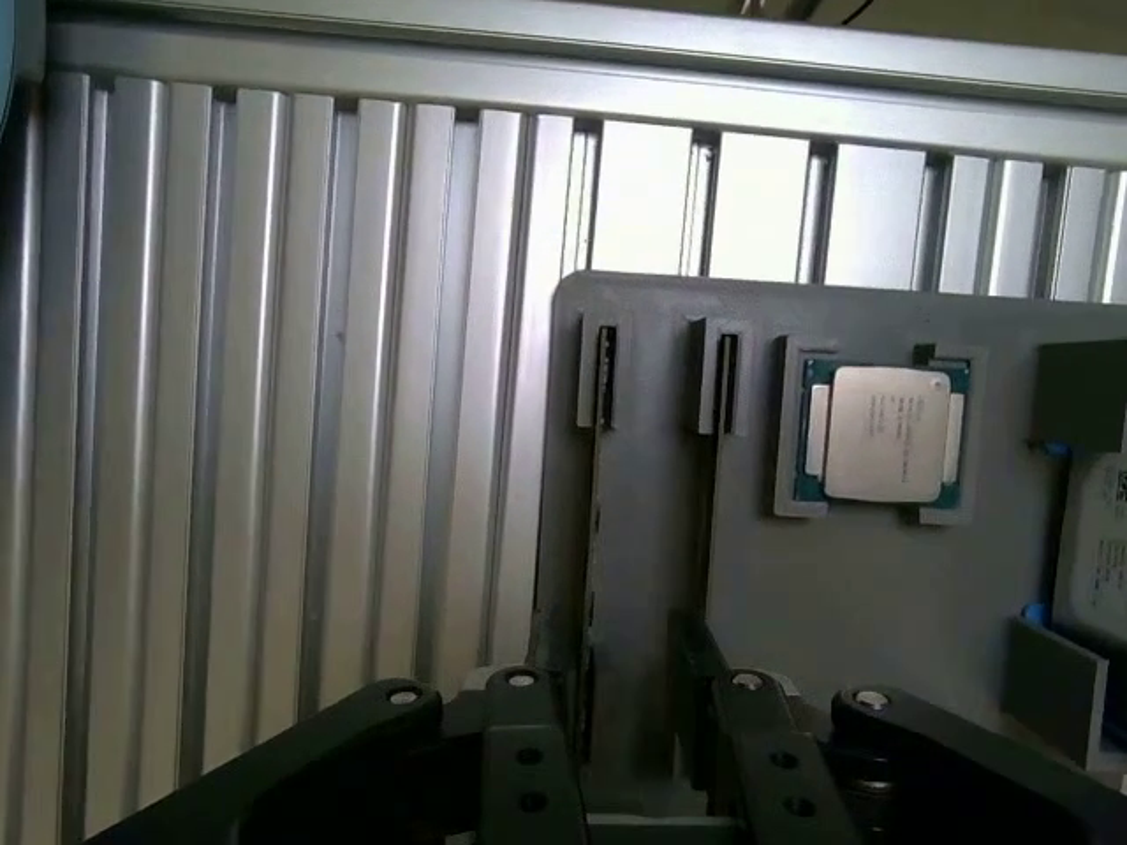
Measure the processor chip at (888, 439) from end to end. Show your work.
True size: about 4.1 cm
Edge pixels: (885, 500), (892, 368)
Size in pixels = sqrt((892 - 885)^2 + (500 - 368)^2) = 132 px
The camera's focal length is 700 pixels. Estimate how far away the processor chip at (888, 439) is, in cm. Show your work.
Depth = focal length * true size / size in pixels = 700 * 4.1 / 132 = 21.7 cm
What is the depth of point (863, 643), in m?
0.23
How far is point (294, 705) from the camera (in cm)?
23.9
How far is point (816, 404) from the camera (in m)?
0.22
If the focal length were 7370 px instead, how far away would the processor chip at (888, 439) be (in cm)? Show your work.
Depth = focal length * true size / size in pixels = 7370 * 4.1 / 132 = 228.9 cm
